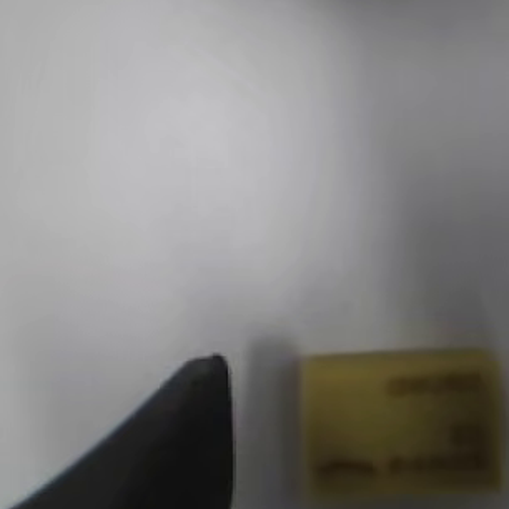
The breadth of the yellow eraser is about 2.3cm.
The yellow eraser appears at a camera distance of 13.8cm.
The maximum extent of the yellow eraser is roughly 3.3cm.
